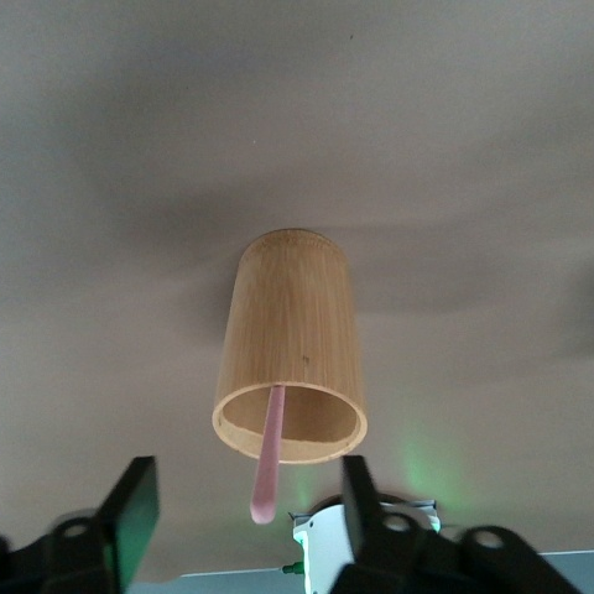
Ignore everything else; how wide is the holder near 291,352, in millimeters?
About 81 millimeters.
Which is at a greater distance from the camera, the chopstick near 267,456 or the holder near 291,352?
The holder.
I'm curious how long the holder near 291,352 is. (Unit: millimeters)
About 150 millimeters.
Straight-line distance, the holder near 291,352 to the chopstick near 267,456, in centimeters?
About 6.6 centimeters.
